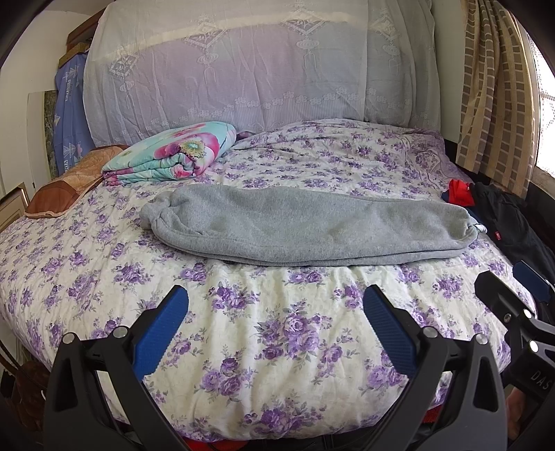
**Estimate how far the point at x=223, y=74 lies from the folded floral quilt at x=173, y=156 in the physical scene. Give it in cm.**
50.0cm

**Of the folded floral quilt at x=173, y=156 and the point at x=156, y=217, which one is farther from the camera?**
the folded floral quilt at x=173, y=156

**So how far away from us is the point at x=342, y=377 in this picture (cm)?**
15.0cm

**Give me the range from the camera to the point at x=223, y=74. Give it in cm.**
74.4cm

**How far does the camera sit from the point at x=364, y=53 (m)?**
0.630m

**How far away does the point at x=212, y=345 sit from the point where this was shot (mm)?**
188mm

